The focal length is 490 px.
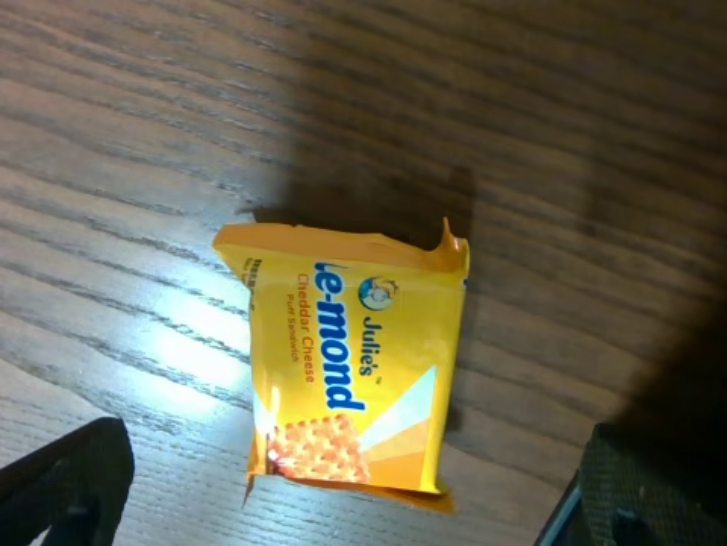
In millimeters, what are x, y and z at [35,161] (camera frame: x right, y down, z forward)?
(-87, -30, 128)

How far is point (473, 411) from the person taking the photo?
0.483ft

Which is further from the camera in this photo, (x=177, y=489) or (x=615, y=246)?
(x=177, y=489)

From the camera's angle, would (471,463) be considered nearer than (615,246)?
No

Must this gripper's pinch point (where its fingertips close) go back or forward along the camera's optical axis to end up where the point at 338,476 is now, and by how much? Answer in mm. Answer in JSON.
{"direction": "forward", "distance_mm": 30}

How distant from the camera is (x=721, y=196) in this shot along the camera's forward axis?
127 millimetres

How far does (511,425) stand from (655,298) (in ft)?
0.177

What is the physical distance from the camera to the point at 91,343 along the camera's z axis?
14.3cm

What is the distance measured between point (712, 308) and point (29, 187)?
18.9cm

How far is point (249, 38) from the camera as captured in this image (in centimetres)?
11.8

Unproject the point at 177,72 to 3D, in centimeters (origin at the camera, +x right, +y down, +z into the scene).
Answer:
(-4.6, -5.0, 12.0)

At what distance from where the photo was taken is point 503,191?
12.8 centimetres

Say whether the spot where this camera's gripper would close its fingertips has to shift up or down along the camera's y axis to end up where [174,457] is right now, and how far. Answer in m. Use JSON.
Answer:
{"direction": "down", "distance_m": 0.025}

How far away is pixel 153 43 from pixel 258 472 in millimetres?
111

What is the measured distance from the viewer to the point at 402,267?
11.0 cm

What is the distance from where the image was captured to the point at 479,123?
0.123m

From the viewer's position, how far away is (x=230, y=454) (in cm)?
15.4

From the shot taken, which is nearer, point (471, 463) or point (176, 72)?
point (176, 72)

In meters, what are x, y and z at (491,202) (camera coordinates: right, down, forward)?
(0.033, -0.018, 0.128)

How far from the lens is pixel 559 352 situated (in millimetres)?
141

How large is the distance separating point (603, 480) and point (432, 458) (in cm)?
4.7

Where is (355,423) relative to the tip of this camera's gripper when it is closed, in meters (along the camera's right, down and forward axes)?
(0.001, 0.003, 0.025)

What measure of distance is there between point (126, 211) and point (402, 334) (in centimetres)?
8.1

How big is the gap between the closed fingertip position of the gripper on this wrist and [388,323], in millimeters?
29
